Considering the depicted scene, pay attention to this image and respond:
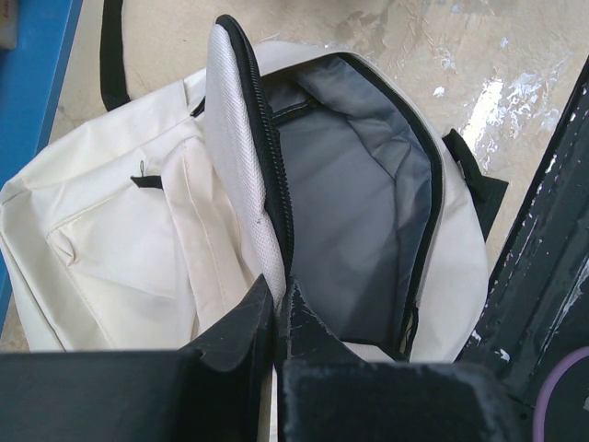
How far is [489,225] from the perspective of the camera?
0.322m

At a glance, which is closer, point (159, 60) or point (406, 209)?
point (406, 209)

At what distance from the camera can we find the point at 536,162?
1.042 feet

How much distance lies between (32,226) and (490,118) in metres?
0.418

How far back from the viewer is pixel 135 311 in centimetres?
30.2

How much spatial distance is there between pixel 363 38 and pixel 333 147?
11.0 cm

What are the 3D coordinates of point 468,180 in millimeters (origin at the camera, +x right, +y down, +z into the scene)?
(145, -38, 308)

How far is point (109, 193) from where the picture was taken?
12.18 inches

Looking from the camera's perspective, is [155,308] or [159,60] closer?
[155,308]

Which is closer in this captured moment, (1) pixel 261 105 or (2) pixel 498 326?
(1) pixel 261 105

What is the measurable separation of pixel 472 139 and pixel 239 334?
31.2 centimetres

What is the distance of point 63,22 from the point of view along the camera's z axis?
366 mm

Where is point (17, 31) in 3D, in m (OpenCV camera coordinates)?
(-0.294, -0.200, 0.370)

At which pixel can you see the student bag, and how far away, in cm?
[109, 249], 30.6 cm

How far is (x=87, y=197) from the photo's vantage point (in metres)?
0.312

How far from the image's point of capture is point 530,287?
1.038 feet

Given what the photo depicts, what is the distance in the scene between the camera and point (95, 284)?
0.308 metres

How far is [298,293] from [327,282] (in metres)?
0.211
